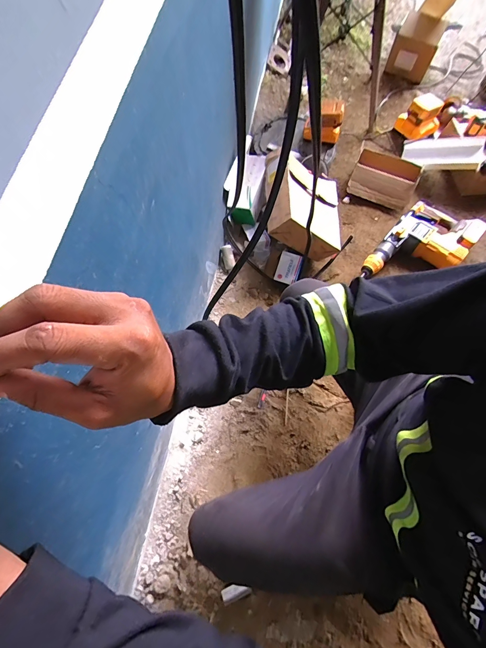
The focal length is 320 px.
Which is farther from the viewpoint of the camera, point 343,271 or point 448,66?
point 448,66

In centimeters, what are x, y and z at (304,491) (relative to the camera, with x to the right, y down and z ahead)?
(10.7, 29.4, 55.4)

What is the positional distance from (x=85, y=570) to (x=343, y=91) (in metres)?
1.886

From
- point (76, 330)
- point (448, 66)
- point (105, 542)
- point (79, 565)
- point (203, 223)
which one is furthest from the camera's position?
point (448, 66)

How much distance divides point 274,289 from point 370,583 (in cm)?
76.0

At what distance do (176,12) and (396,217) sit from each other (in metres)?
0.938

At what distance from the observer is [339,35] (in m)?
1.530

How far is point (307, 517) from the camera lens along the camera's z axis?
525mm

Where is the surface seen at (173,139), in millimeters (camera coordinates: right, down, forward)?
(-115, -305, 524)

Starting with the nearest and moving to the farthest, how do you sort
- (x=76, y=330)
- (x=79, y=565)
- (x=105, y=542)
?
1. (x=76, y=330)
2. (x=79, y=565)
3. (x=105, y=542)

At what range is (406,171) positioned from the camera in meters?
1.108

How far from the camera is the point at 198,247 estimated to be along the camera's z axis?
813 mm

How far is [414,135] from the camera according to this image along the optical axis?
118.8 cm

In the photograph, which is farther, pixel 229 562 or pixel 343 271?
pixel 343 271

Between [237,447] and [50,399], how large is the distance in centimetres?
76.5

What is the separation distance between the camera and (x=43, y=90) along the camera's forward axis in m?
0.243

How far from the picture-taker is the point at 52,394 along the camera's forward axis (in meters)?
0.187

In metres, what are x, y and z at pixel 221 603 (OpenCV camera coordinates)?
(-0.051, 0.666, 0.755)

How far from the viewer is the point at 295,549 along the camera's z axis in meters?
0.512

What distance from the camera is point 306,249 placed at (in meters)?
0.957

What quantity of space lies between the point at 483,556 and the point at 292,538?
372 millimetres

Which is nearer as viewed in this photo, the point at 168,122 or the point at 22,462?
the point at 22,462

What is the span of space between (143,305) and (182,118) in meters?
0.483
